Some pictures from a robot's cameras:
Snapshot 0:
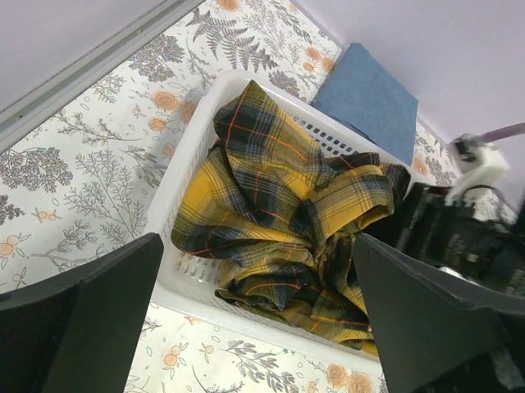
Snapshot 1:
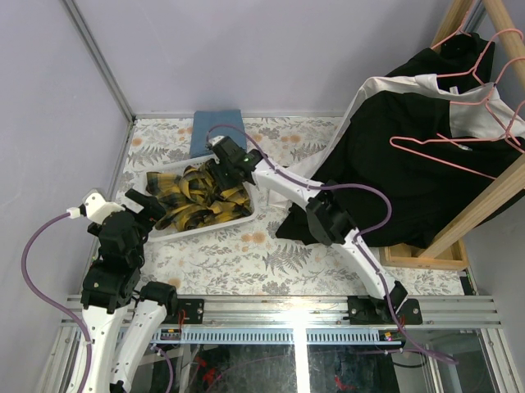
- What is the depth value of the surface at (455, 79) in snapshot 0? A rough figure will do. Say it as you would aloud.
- sixty centimetres
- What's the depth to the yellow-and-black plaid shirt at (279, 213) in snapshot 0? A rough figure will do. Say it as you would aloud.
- thirty-three centimetres
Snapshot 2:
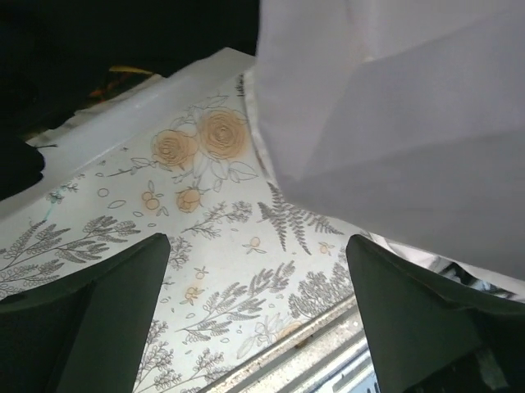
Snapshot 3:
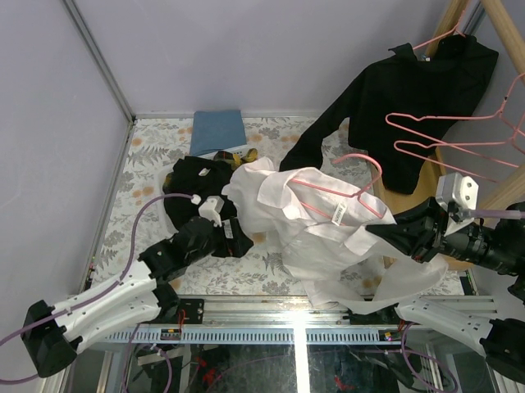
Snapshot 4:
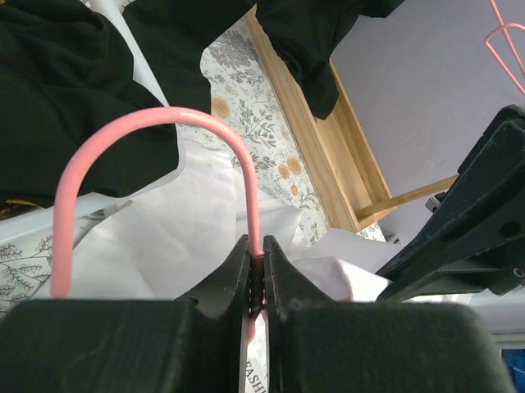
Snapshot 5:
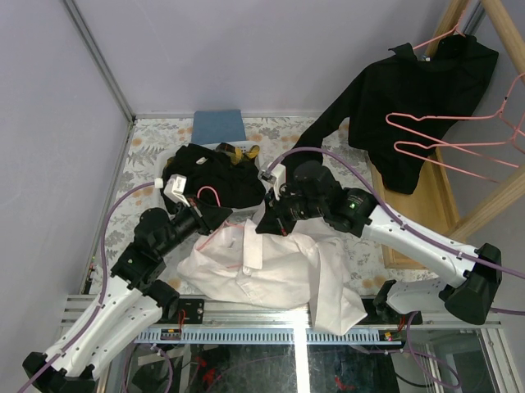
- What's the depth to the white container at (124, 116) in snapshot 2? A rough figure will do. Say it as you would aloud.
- twenty-one centimetres
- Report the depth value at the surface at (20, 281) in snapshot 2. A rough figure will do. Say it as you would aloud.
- eighteen centimetres
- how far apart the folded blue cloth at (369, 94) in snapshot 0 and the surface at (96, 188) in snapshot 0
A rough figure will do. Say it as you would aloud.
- forty-eight centimetres
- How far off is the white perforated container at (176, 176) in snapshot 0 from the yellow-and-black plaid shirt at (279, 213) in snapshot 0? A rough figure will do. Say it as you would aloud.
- eleven centimetres
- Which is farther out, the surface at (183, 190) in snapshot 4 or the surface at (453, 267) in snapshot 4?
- the surface at (183, 190) in snapshot 4
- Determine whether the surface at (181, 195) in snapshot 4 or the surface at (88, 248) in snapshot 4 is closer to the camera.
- the surface at (88, 248) in snapshot 4
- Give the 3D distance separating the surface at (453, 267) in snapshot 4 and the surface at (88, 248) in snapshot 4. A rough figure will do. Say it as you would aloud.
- thirty-one centimetres
